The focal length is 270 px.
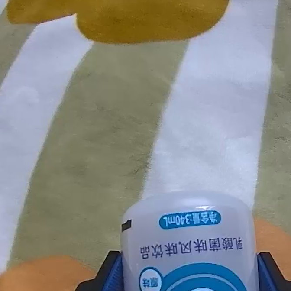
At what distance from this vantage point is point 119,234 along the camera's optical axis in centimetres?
13.7

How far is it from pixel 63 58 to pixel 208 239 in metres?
0.170

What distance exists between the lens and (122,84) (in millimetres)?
177

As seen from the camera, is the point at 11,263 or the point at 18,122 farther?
the point at 18,122

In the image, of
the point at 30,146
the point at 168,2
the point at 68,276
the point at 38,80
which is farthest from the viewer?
the point at 168,2

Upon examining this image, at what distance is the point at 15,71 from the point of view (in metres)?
0.195

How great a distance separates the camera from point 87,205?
146 mm

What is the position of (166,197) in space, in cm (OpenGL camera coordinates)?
(0.8, -2.0, -10.0)

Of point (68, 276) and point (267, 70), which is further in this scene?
point (267, 70)

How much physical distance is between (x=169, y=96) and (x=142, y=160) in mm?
46

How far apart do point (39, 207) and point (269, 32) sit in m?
0.212

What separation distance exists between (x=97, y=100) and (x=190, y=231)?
114mm

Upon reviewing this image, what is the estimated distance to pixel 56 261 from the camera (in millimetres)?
134

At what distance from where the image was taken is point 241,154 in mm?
151

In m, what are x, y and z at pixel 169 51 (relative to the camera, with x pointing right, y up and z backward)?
(0.015, 0.069, -0.186)

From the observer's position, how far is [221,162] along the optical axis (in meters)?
0.150

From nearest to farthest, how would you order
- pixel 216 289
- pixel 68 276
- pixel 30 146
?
pixel 216 289
pixel 68 276
pixel 30 146

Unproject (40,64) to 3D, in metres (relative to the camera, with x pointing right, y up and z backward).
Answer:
(-0.084, 0.066, -0.194)

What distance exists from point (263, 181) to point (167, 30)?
13.4cm

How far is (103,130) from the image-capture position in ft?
0.539

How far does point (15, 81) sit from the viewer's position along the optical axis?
0.191 metres

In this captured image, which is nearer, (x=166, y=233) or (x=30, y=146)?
(x=166, y=233)
